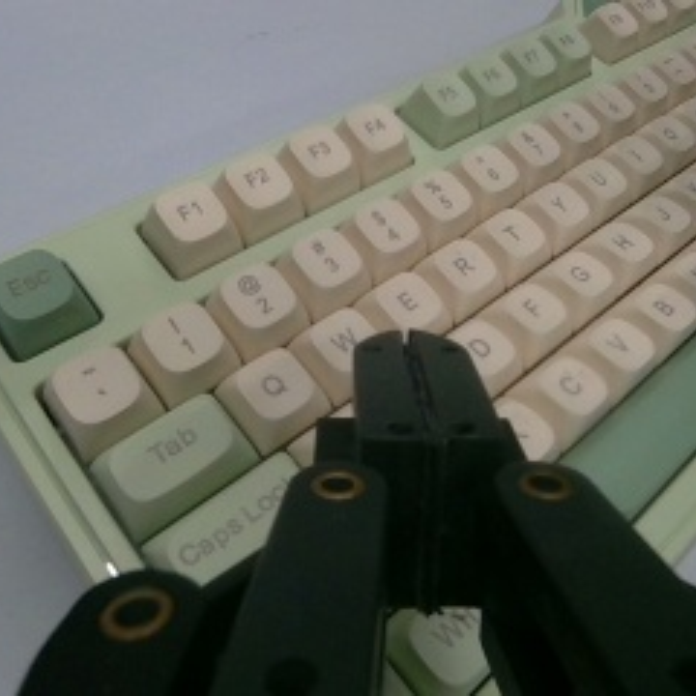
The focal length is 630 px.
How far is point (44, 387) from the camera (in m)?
0.13
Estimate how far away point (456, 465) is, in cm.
7.5
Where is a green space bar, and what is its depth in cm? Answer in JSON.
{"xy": [639, 445], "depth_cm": 13.3}
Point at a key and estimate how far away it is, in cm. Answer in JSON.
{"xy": [102, 401], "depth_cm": 11.9}
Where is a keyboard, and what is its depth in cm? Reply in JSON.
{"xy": [511, 210], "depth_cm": 16.5}
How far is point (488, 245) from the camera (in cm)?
15.9
